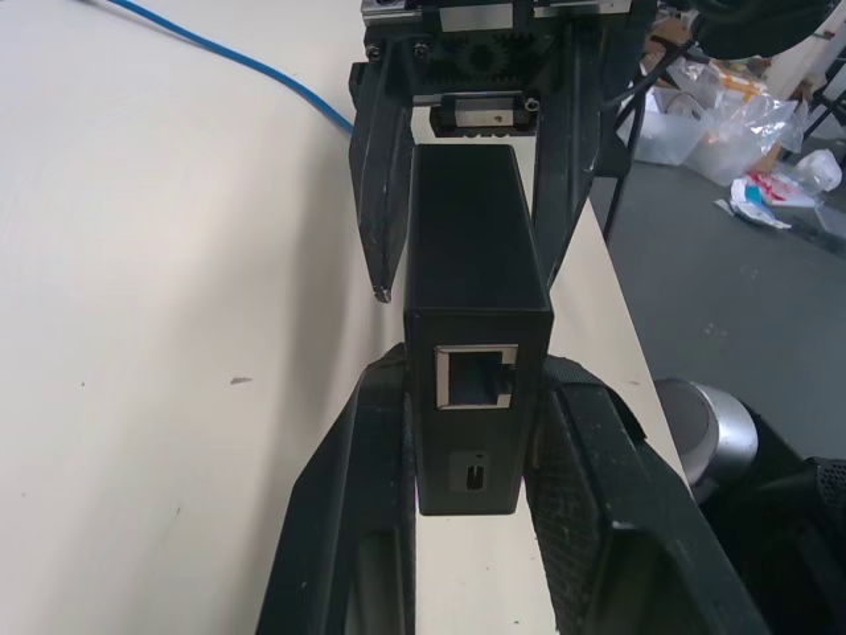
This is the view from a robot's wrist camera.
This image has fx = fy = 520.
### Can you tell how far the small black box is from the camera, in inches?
2.9 inches

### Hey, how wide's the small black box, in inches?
0.8 inches

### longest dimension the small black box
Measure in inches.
2.8 inches

